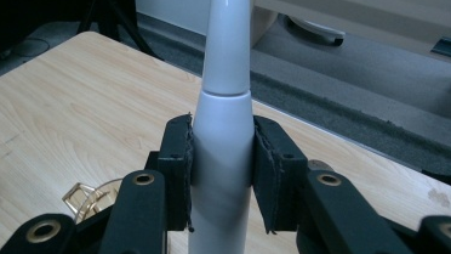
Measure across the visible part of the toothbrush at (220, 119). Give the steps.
Real size ~ 2.0 cm
Endpoints: (193, 119), (252, 121)
Apparent size = sqrt((252 - 193)**2 + (121 - 119)**2) = 59 px
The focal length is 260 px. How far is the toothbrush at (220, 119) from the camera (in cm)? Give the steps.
Depth = focal length * real size / apparent size = 260 * 2.0 / 59 = 8.8 cm
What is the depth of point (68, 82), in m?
0.47
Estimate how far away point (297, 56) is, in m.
1.57
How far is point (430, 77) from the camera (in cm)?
150.1
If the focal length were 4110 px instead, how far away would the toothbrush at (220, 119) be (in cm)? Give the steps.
Depth = focal length * real size / apparent size = 4110 * 2.0 / 59 = 139.3 cm
